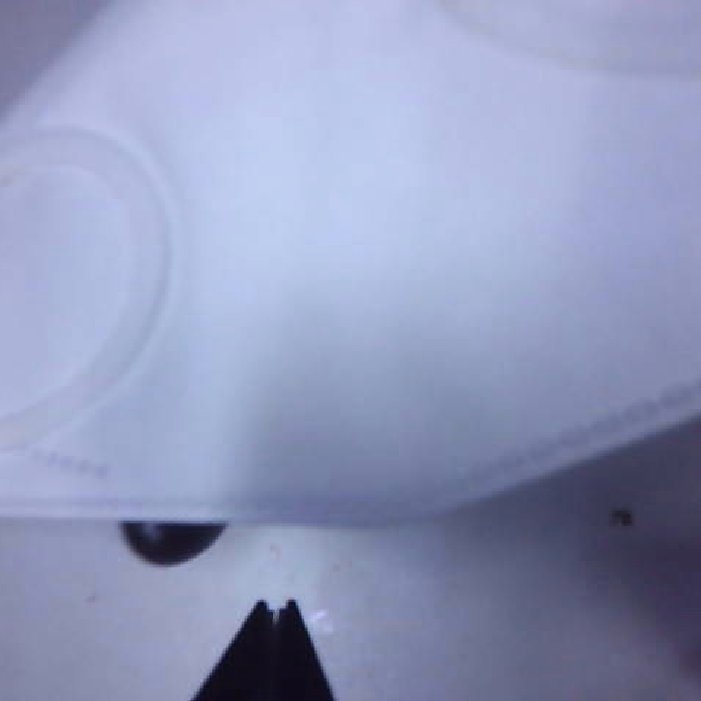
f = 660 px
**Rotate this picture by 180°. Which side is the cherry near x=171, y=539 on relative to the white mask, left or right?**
Right

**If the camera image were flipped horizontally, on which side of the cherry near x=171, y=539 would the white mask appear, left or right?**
Left

